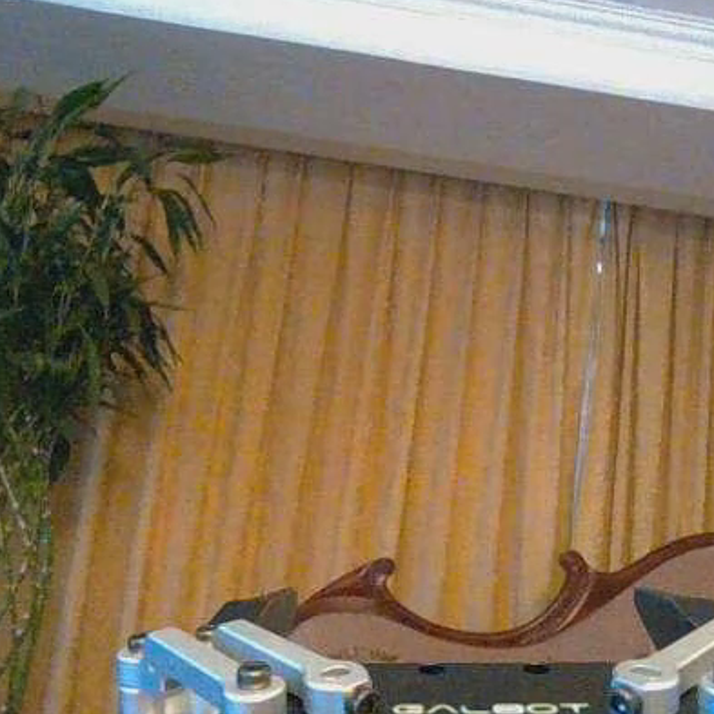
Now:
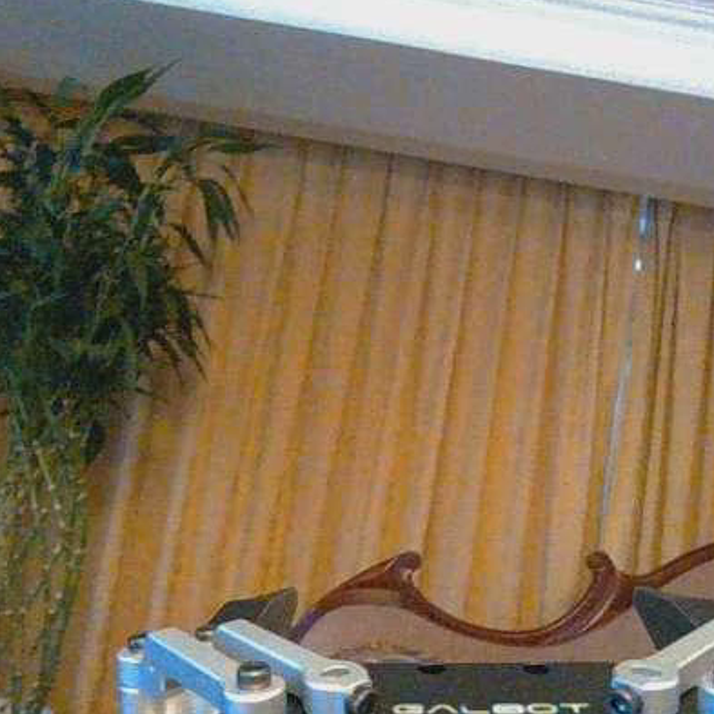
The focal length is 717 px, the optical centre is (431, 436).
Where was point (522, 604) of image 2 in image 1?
[496, 606]
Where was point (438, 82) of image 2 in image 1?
[398, 90]
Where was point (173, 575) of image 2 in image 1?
[143, 591]
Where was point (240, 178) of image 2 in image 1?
[201, 189]
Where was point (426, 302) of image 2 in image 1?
[391, 309]
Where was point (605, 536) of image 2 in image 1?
[577, 536]
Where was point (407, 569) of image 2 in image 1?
[381, 575]
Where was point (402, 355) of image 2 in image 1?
[369, 362]
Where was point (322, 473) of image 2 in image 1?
[292, 482]
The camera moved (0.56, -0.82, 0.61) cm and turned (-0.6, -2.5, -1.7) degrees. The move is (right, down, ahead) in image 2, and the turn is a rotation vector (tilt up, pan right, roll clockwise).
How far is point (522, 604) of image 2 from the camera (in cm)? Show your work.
In image 1: (496, 606)
Lens distortion: small
With the camera's turn undone = (496, 606) rotated by (0.6, 2.5, 1.7) degrees = (522, 601)
Parallax in y = 601 − 604 = -3 px, too small to triangulate
Estimated depth ≈ 260.8 cm
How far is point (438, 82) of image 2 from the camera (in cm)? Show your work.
In image 1: (398, 90)
Lens distortion: small
With the camera's turn undone = (398, 90) rotated by (0.6, 2.5, 1.7) degrees = (440, 81)
Parallax in x = 440 − 438 = 2 px, too small to triangulate
Estimated depth ≈ 211.2 cm
